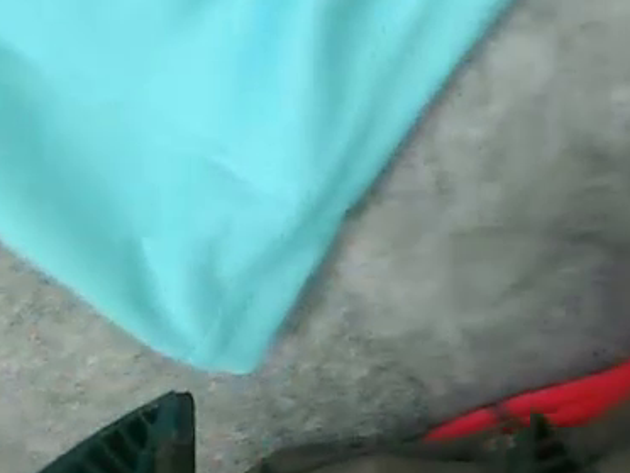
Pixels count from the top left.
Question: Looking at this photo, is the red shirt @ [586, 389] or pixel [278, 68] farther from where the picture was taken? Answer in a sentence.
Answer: The red shirt @ [586, 389] sits farther back.

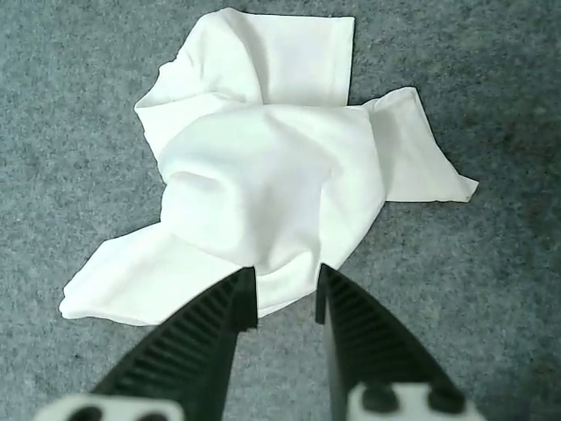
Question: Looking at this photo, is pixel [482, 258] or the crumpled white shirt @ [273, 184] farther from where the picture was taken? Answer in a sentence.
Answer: Pixel [482, 258] sits farther back.

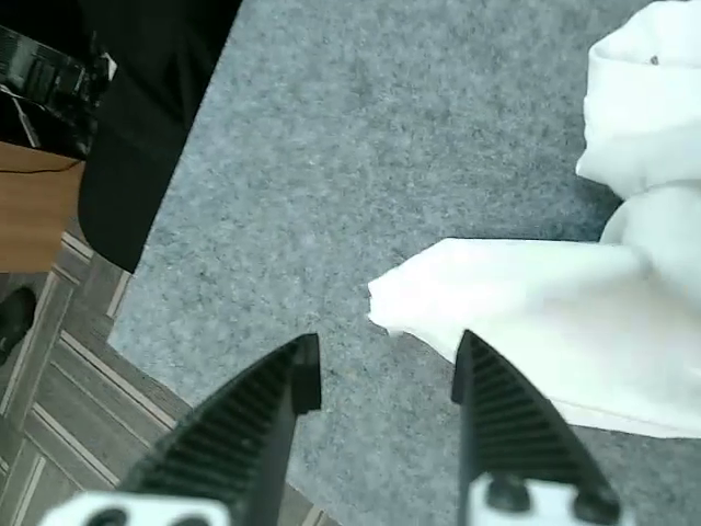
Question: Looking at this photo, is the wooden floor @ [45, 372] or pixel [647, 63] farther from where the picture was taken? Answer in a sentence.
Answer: The wooden floor @ [45, 372] sits farther back.

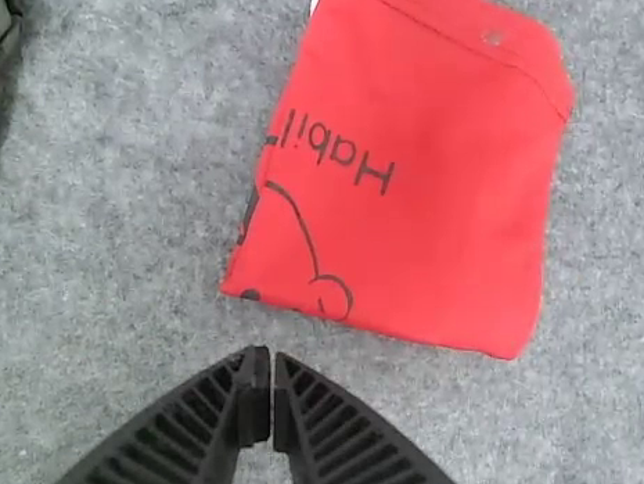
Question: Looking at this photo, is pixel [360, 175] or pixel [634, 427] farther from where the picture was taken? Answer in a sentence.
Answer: Pixel [634, 427] sits farther back.

